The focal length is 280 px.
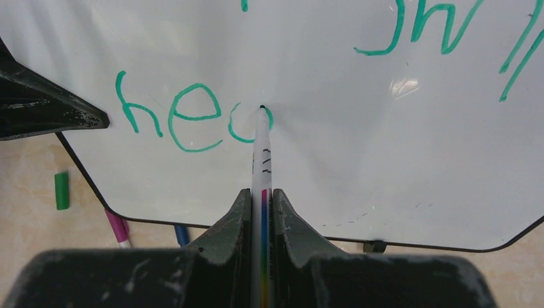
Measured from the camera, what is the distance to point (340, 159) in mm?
214

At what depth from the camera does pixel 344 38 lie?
0.149 meters

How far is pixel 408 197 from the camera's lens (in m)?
0.239

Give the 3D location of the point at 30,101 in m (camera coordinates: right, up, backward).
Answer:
(-0.159, 0.036, -0.181)

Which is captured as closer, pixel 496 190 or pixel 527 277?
pixel 496 190

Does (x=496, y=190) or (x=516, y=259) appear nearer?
(x=496, y=190)

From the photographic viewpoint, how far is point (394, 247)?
0.314 m

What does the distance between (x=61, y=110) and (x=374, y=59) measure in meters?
0.207

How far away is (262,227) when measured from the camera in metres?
0.100

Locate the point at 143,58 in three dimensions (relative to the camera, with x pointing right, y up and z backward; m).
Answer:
(-0.077, 0.059, -0.166)

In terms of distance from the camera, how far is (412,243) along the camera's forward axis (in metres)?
0.289

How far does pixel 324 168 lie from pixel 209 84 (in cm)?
10.8

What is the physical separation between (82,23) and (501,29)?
0.224m

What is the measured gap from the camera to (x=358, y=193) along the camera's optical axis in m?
0.241

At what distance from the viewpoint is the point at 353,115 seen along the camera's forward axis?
0.184m

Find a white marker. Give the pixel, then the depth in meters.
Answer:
[262,160], 0.150 meters

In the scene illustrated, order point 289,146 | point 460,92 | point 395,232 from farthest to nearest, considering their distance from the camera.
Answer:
1. point 395,232
2. point 289,146
3. point 460,92

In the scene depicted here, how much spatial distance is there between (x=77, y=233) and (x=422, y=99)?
37.3 cm
